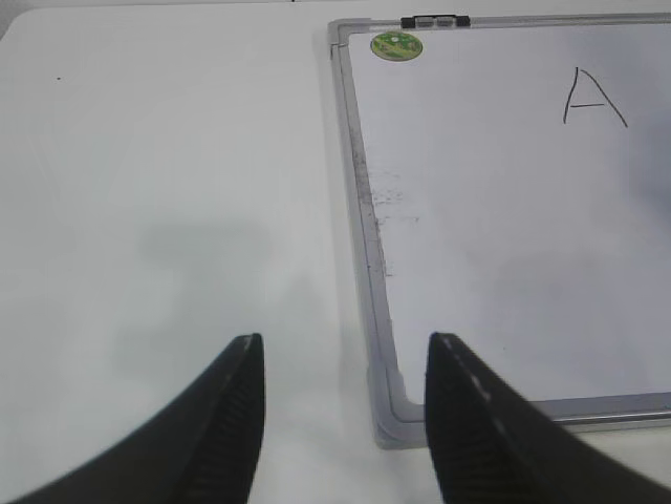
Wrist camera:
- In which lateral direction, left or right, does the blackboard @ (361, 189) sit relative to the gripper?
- Looks like right.
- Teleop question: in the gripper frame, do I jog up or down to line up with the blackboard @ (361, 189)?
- Move down.
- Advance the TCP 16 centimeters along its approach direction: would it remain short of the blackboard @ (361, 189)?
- Yes.
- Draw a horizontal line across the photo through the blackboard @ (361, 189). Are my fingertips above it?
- No.
